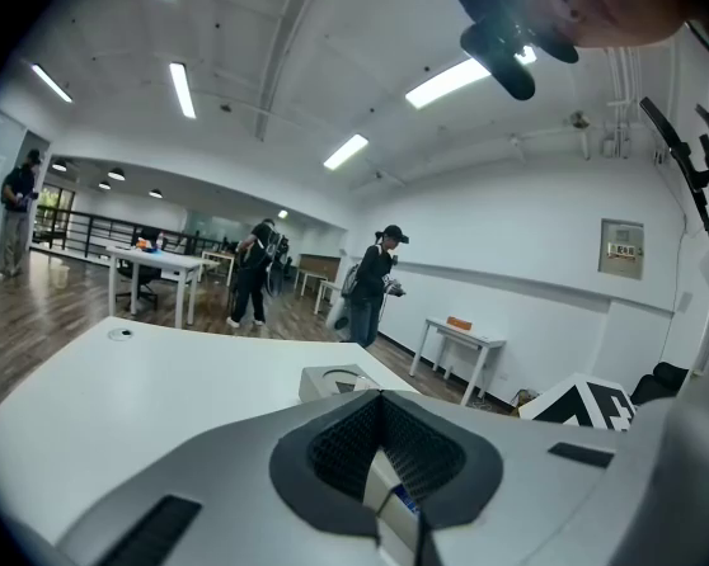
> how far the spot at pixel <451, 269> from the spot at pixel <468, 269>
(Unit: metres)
The spot at pixel <451, 269> and the spot at pixel <468, 269> are 0.28 m apart.
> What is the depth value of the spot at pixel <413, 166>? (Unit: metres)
The camera is separated from the spot at pixel <413, 166> by 2.82 m.
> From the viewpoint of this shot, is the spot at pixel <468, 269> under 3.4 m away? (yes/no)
yes
